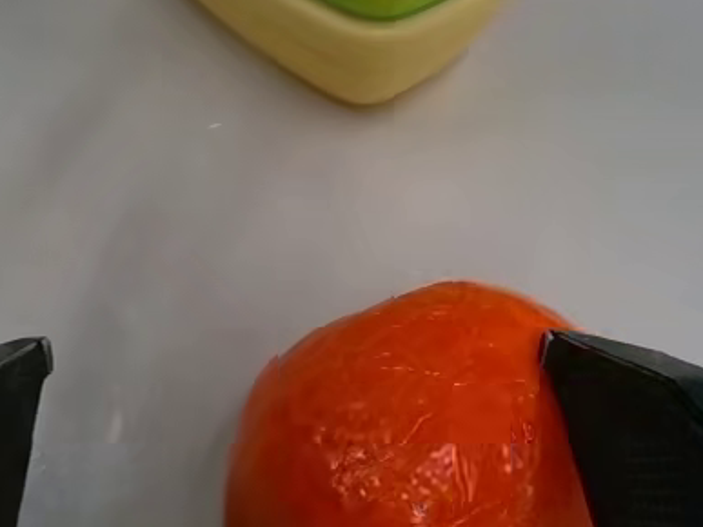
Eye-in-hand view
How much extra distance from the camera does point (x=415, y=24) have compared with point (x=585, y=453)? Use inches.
approx. 3.1 inches

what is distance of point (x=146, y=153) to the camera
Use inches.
approx. 7.6 inches

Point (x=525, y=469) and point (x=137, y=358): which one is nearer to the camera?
point (x=525, y=469)

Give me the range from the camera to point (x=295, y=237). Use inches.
approx. 7.2 inches

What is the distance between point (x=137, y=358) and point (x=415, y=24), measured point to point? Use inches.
approx. 4.0 inches

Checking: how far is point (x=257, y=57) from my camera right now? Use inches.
approx. 8.2 inches

